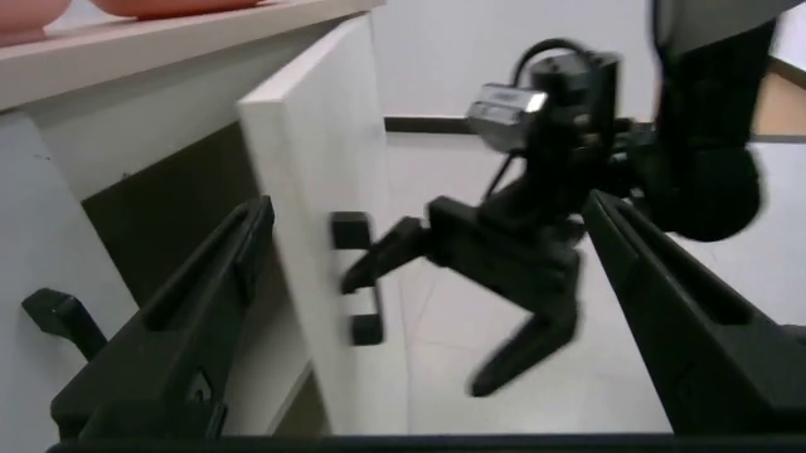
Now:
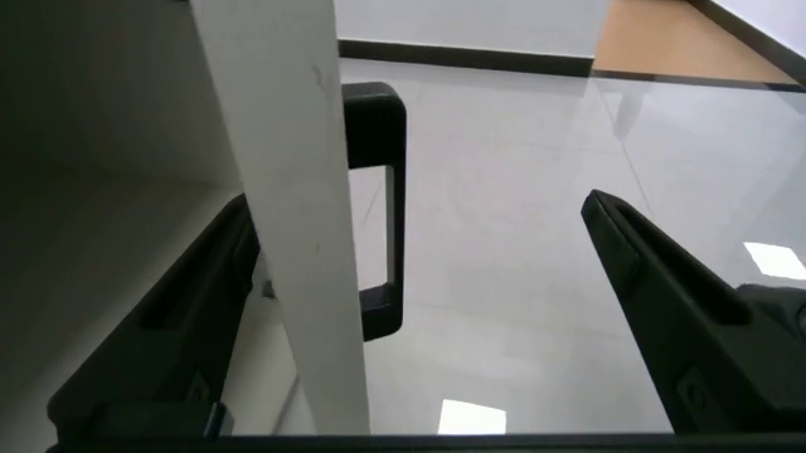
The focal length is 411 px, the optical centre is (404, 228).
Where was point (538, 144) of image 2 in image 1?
hidden
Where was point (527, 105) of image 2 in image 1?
hidden
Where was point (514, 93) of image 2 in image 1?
hidden
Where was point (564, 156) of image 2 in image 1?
hidden
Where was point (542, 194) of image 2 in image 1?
hidden
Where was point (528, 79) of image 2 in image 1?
hidden
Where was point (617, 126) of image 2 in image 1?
hidden
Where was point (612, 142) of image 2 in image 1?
hidden
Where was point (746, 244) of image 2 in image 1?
out of view
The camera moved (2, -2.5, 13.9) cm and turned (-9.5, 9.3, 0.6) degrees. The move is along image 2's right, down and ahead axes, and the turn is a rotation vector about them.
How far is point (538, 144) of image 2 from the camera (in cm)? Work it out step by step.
In image 1: hidden, so can't triangulate
Estimated depth ≈ 125.5 cm
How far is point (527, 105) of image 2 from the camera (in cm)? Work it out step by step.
In image 1: hidden, so can't triangulate
Estimated depth ≈ 143.7 cm
